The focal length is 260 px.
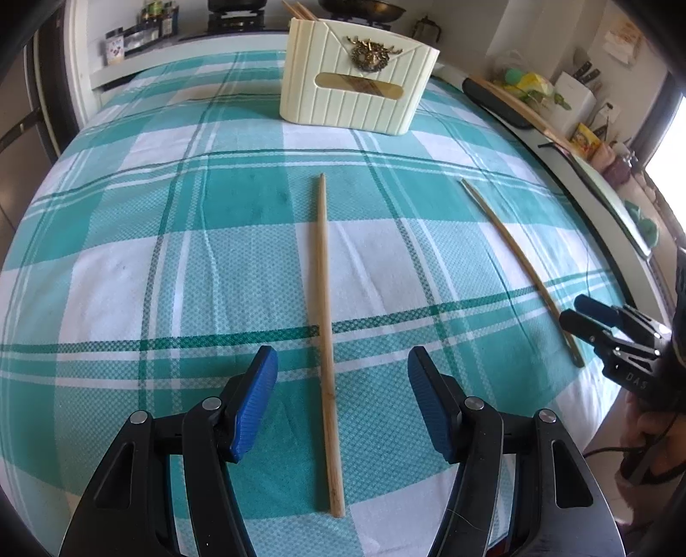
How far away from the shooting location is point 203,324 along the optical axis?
0.130m

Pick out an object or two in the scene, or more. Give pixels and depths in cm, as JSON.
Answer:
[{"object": "cream ribbed utensil holder", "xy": [358, 90], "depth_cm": 22.8}, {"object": "wooden chopstick", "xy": [326, 300], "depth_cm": 15.3}]

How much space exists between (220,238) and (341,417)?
0.132m

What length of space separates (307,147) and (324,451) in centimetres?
24.9

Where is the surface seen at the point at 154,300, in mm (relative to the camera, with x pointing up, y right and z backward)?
(-10, -111, -129)

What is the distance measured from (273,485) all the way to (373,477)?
4.9cm

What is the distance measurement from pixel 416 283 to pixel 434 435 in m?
0.111

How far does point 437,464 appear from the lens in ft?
0.368

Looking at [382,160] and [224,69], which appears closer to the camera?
[382,160]

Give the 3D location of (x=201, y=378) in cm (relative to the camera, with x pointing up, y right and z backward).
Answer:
(-4.8, -7.1, -11.5)

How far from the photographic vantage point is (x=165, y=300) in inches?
5.15

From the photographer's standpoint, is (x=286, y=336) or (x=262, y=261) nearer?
(x=286, y=336)

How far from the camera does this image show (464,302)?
0.566ft

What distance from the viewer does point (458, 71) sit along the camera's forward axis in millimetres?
540

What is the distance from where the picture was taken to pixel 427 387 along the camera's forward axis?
0.089 m

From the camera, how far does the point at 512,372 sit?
0.150 metres

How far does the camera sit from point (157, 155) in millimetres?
194

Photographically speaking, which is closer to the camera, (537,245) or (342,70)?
(342,70)
